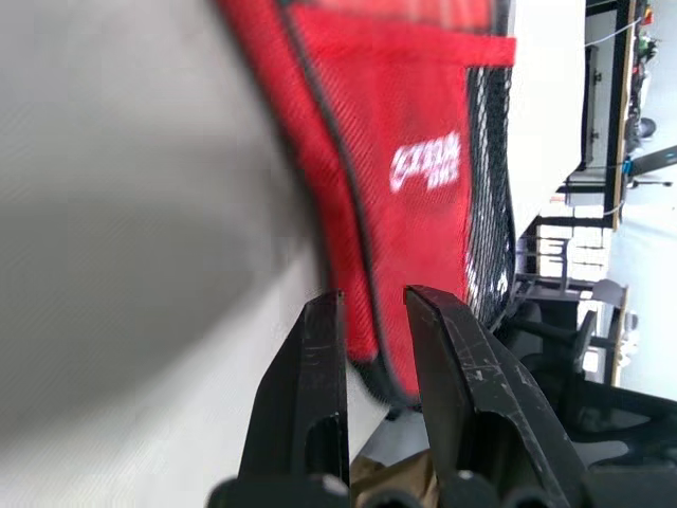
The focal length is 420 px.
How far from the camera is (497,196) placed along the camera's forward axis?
0.740 feet

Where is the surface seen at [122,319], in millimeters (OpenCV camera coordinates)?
(-43, 13, 83)

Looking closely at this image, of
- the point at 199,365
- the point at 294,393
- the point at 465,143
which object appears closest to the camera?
the point at 294,393

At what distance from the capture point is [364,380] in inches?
5.86

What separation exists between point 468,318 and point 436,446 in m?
0.024

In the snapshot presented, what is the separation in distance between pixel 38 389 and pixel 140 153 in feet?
0.154

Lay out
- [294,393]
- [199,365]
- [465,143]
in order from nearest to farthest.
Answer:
[294,393]
[199,365]
[465,143]

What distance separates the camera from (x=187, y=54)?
0.086 metres

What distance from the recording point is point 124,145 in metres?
0.078

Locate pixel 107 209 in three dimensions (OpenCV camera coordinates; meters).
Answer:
(-0.043, -0.009, 0.077)

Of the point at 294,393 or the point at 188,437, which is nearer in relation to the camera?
the point at 294,393

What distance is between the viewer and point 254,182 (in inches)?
4.08

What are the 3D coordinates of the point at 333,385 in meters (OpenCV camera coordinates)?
(-0.001, 0.020, 0.066)

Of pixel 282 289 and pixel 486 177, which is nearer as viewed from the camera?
pixel 282 289

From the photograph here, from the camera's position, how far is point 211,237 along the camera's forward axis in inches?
3.81

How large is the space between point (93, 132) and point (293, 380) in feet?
0.185

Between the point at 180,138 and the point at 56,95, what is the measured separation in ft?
0.075

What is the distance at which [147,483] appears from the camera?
0.093 m

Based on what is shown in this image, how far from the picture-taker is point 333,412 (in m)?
0.062

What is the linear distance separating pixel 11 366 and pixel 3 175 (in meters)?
0.032

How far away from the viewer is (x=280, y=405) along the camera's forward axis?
64 mm
